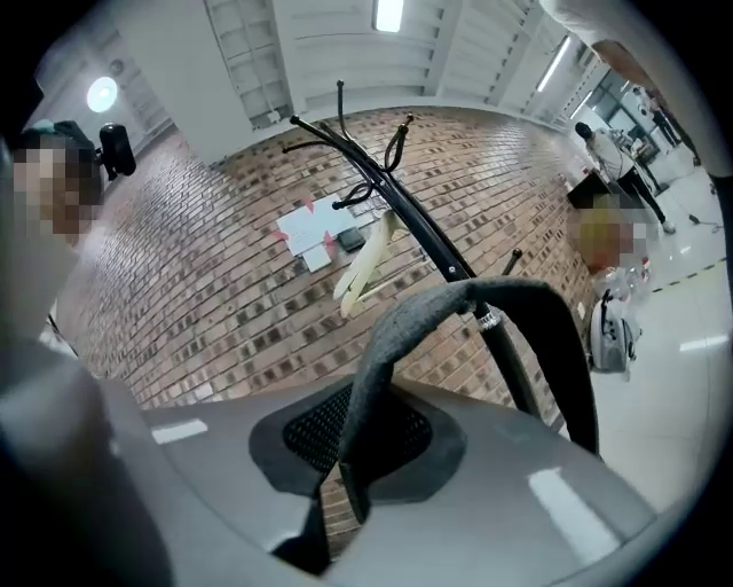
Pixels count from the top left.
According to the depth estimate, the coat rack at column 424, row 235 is 31.6 cm from the camera.
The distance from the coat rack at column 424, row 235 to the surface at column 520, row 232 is 86.6 cm.
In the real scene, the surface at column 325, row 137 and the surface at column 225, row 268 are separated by 62.9 cm, point to point.
